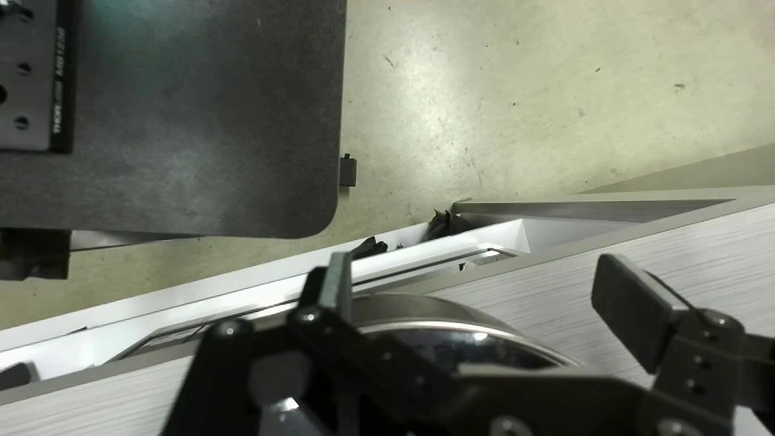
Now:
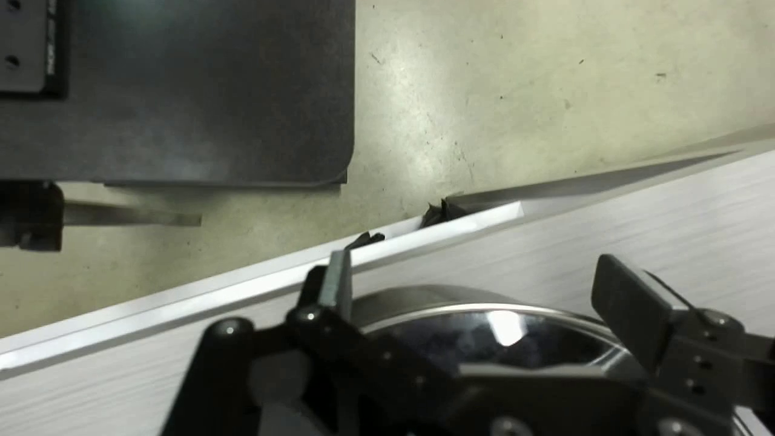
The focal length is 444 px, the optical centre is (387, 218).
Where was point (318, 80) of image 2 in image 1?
[307, 140]
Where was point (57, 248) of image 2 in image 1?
[63, 276]
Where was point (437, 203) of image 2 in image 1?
[443, 210]
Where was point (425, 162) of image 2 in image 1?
[435, 167]
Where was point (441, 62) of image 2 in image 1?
[454, 66]
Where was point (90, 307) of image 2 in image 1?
[103, 297]
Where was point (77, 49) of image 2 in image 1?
[81, 108]
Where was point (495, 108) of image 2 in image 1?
[507, 115]
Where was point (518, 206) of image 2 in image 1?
[520, 224]
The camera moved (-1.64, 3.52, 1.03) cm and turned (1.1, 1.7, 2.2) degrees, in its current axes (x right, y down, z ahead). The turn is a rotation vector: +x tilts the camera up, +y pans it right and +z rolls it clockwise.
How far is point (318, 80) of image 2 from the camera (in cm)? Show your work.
Same point in image 1: (307, 140)
Lens distortion: small
Without the rotation = (307, 140) rotated by (-1.1, -1.7, -2.2) degrees = (291, 152)
Shift in y = 152 - 80 = 72 px
Pixels from centre = 152 - 218 = -66 px
Depth = (focal length * move down - pixels from centre * move ahead) / shift = (444 * 3.52 - (-66) * 1.03) / 72 = (1562.88 - (-67.98)) / 72 = 1630.86 / 72 = 22.7 cm
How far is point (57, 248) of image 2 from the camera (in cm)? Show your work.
Same point in image 1: (63, 276)
Lens distortion: small
Without the rotation = (63, 276) rotated by (-1.1, -1.7, -2.2) degrees = (44, 299)
Shift in y = 299 - 248 = 51 px
Pixels from centre = 299 - 218 = 81 px
Depth = (focal length * move down - pixels from centre * move ahead) / shift = (444 * 3.52 - 81 * 1.03) / 51 = (1562.88 - 83.43) / 51 = 1479.45 / 51 = 29.0 cm
